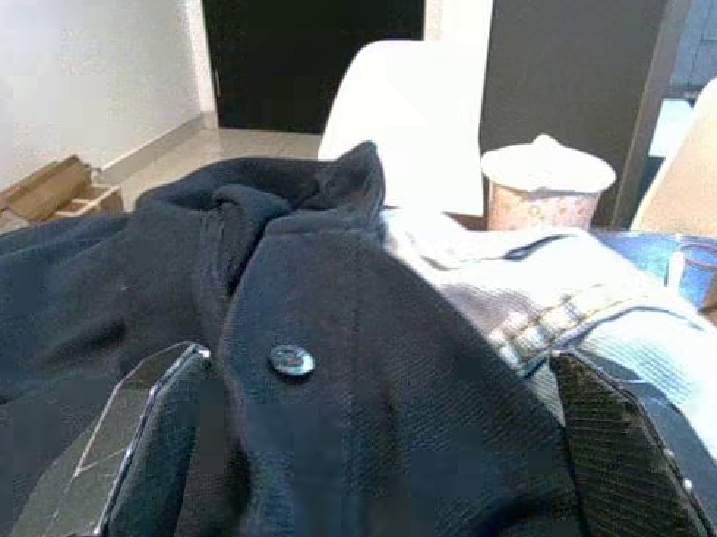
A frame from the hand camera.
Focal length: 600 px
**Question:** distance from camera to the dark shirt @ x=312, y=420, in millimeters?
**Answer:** Approx. 121 mm.

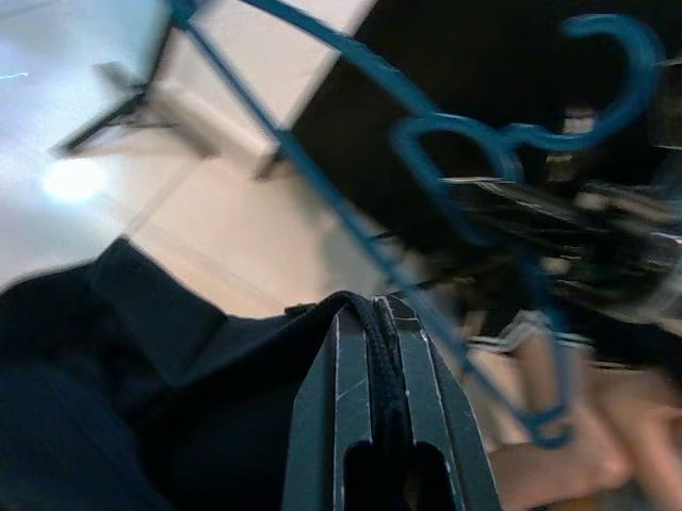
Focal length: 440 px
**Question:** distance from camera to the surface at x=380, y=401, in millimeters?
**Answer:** Approx. 75 mm.

